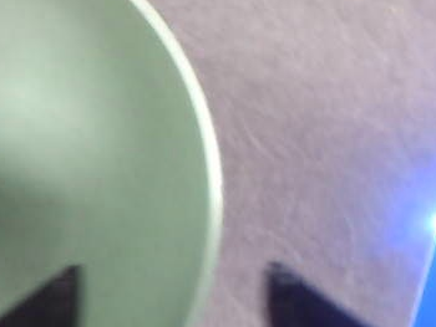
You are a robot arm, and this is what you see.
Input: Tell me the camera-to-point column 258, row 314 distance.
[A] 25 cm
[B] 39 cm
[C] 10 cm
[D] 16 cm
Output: A
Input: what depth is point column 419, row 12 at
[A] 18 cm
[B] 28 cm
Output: B
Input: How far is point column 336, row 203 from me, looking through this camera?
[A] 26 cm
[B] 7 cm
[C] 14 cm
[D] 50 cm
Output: A
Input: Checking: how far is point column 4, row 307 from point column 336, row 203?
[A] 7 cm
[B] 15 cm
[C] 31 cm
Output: B
